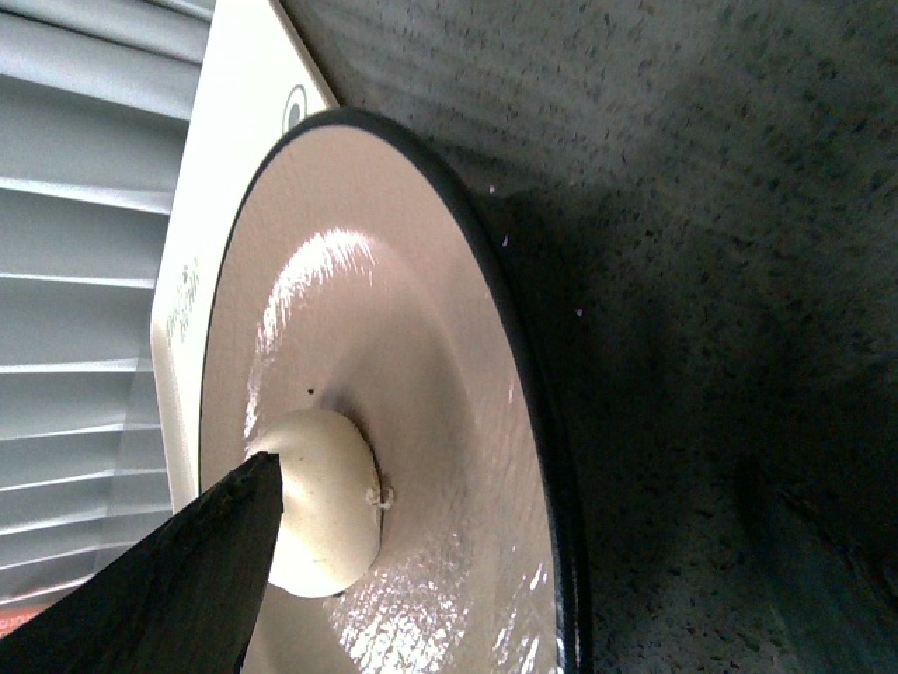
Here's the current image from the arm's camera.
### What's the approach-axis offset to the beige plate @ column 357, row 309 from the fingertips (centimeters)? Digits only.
8.6

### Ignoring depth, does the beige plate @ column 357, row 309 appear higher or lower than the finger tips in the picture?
higher

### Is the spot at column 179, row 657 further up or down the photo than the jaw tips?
down

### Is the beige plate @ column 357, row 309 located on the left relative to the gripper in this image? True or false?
true

